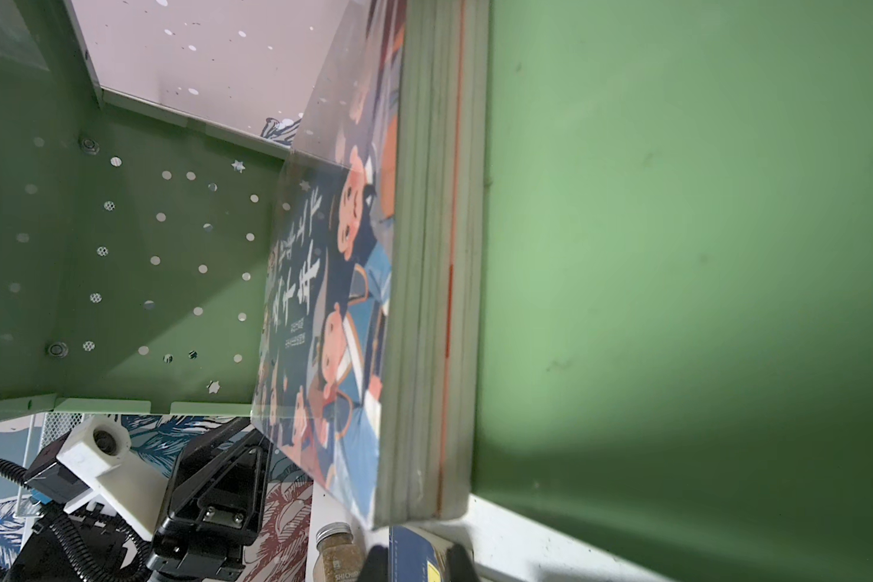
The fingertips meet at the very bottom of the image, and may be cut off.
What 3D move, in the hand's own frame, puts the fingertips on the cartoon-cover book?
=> 1.2 in left, 0.3 in up, 1.9 in forward
